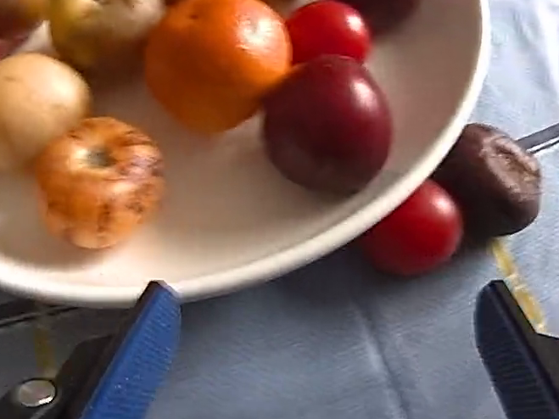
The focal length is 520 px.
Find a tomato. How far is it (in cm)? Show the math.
Pixel: (425, 229)
Edge pixels: (381, 269), (455, 203)
Size in the image = sqrt((455 - 381)**2 + (269 - 203)**2) = 99 px
Actual size ~ 3.1 cm
Depth = focal length * actual size / size in the image = 520 * 3.1 / 99 = 16.3 cm
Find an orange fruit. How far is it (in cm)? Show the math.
Pixel: (217, 49)
Edge pixels: (170, 113), (260, 1)
Size in the image = sqrt((260 - 170)**2 + (113 - 1)**2) = 144 px
Actual size ~ 4.5 cm
Depth = focal length * actual size / size in the image = 520 * 4.5 / 144 = 16.2 cm
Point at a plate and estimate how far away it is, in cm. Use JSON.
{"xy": [231, 226], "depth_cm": 16.0}
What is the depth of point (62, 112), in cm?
15.2
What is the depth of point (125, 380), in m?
0.08
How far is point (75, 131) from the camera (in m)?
0.14
